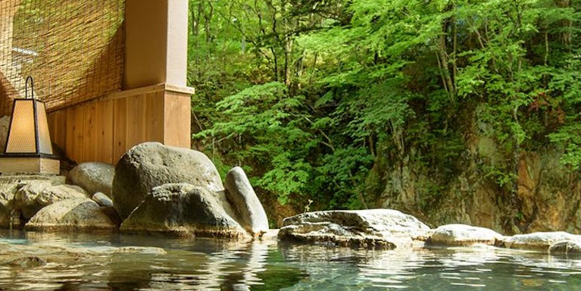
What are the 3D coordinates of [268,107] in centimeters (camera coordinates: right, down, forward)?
(-47, -81, 1248)

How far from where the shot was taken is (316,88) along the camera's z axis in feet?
41.9

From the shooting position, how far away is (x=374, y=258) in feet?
12.5

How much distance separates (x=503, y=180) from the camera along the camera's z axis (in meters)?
9.87

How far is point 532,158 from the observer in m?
9.95

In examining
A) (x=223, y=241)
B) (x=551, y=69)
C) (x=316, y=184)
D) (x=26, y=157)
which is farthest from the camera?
(x=316, y=184)

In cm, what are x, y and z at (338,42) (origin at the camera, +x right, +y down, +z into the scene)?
(85, -182, 1032)

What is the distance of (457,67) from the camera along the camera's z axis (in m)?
10.8

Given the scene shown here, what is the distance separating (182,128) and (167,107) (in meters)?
0.35

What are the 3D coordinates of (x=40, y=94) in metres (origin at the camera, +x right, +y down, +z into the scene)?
(-4.45, -0.90, 10.49)

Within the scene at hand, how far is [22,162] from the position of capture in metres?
8.08

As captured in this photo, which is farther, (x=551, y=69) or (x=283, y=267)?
(x=551, y=69)

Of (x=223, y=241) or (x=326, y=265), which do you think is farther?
(x=223, y=241)

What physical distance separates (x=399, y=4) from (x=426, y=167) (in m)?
3.17

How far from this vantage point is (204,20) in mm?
14000

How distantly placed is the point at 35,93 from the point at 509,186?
8557 millimetres

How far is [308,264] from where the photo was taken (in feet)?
11.2

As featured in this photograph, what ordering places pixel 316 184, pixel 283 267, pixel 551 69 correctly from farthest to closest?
pixel 316 184 → pixel 551 69 → pixel 283 267

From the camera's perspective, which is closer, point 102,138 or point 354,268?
point 354,268

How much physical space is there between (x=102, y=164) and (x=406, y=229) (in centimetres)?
500

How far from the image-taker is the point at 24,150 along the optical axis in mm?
8105

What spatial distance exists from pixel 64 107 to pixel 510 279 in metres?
8.91

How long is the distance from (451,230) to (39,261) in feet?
11.9
